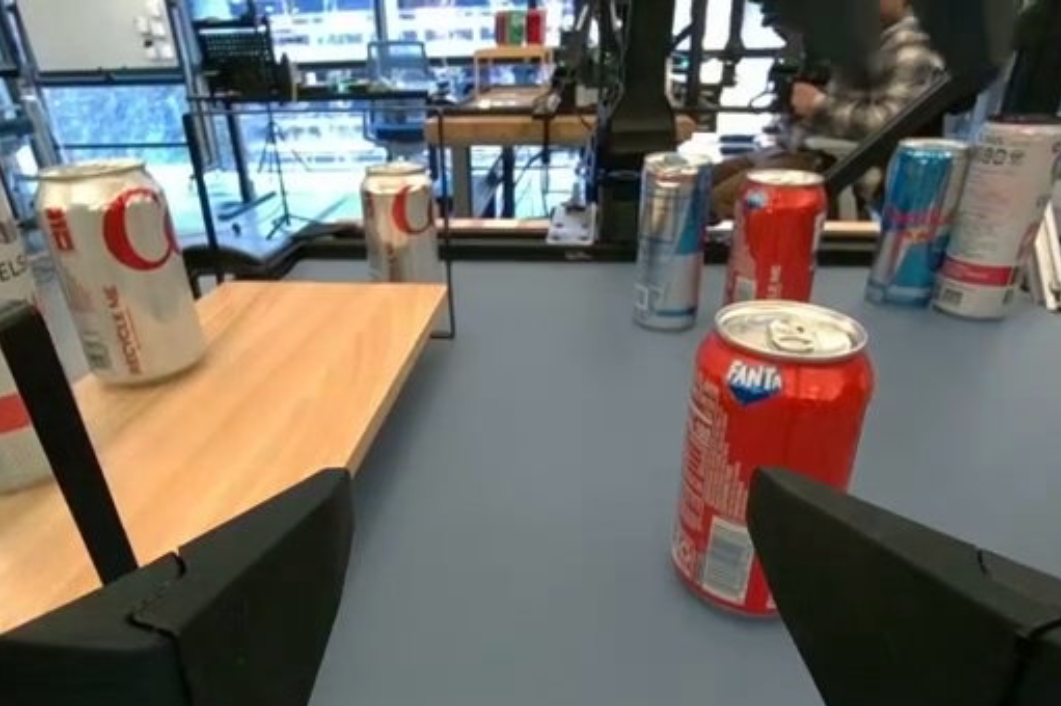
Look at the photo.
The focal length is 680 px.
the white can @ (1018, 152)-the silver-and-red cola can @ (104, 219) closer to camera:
the silver-and-red cola can
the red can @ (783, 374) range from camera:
23.1 cm
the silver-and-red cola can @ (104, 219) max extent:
12.0 cm
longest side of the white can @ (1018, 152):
15.7 cm
